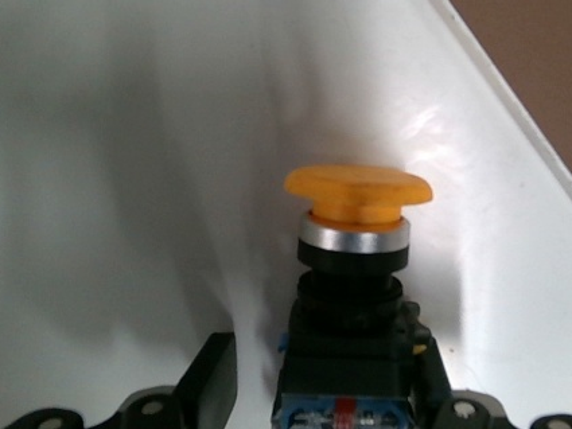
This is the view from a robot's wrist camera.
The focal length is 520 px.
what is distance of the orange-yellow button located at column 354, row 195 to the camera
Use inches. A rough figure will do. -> 5
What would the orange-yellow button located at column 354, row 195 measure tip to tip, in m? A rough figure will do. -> 0.04
